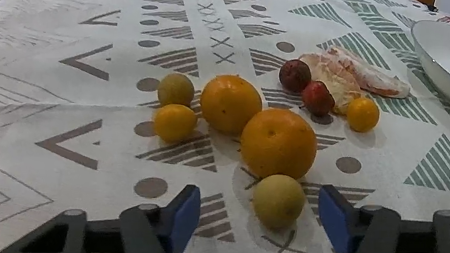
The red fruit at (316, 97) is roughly 2.1 cm across.
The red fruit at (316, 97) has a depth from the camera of 24.7 cm.
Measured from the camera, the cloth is 19.0 cm away.
